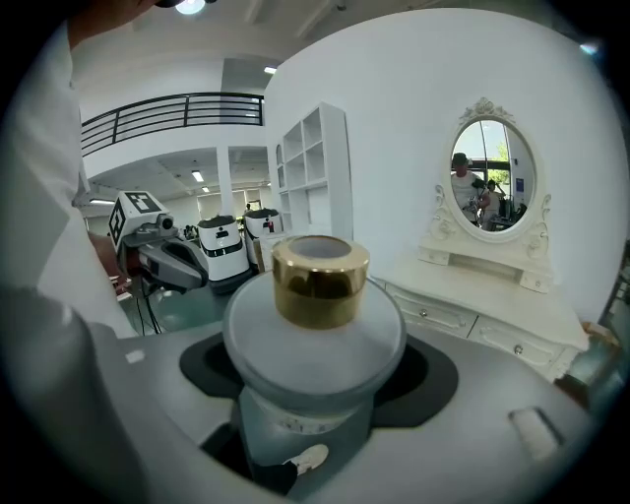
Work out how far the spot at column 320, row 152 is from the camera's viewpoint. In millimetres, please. 1319 millimetres
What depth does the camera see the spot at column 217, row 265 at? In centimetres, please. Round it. 190 centimetres
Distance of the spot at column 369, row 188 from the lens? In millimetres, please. 1186 millimetres
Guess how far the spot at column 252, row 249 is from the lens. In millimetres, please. 2261 millimetres
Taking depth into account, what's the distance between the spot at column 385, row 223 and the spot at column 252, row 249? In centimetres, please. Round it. 194 centimetres
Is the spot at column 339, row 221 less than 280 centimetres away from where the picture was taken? yes
